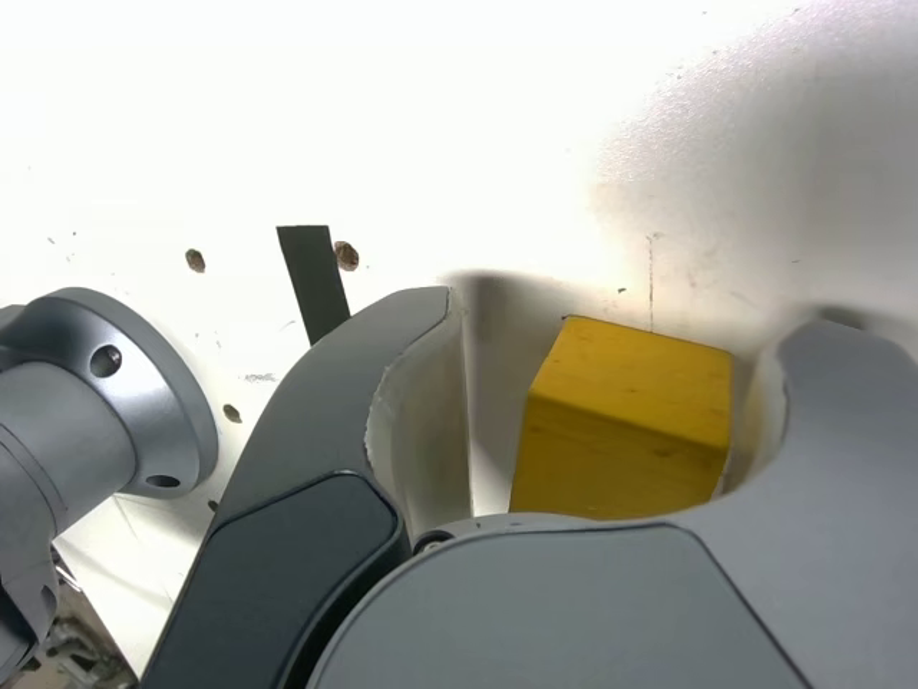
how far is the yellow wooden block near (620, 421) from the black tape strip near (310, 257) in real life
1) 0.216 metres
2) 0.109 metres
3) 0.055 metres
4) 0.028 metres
2
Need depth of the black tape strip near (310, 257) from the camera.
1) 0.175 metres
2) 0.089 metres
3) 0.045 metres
1
